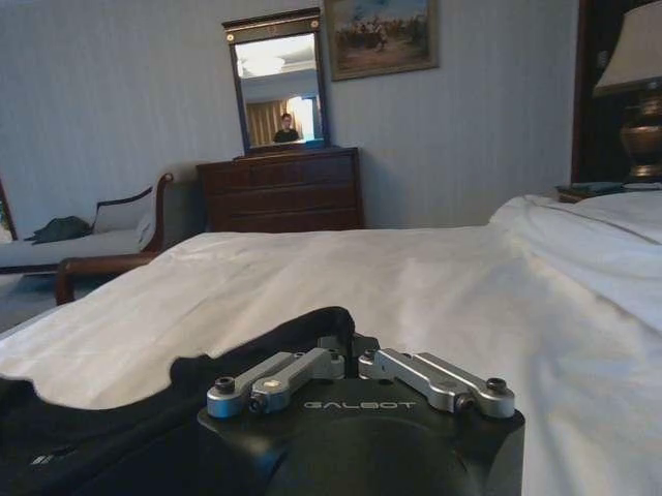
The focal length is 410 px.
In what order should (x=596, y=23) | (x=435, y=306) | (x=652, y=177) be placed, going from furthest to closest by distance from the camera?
(x=596, y=23) > (x=652, y=177) > (x=435, y=306)

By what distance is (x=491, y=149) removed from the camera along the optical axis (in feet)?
10.033

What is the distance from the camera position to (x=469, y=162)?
3.103m

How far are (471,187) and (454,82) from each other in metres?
0.795

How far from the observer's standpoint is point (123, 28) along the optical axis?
316.4 centimetres

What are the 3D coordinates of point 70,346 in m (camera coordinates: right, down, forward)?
(-0.422, 0.158, 0.664)

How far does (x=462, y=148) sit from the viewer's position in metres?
3.083

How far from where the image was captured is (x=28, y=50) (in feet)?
10.847

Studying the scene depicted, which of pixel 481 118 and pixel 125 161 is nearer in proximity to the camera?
pixel 481 118

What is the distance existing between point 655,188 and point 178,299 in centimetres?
183.9

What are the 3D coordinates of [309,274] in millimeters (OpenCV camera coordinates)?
(-35, 50, 882)

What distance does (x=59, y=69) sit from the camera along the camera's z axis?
10.880ft

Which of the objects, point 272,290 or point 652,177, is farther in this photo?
point 652,177

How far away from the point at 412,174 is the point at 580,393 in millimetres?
2886

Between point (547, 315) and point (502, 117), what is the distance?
279.8 cm

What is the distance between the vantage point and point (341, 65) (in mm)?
3029

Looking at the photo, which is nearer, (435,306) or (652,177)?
(435,306)

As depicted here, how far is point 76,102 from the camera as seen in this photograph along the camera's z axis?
132.62 inches

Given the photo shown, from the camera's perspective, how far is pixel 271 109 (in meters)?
3.159

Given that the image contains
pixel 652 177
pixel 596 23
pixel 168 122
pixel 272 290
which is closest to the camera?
pixel 272 290

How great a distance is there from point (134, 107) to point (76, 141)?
63.3cm

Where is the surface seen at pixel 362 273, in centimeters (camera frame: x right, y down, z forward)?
(7.8, 4.7, 86.6)

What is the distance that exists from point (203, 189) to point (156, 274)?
199.8cm
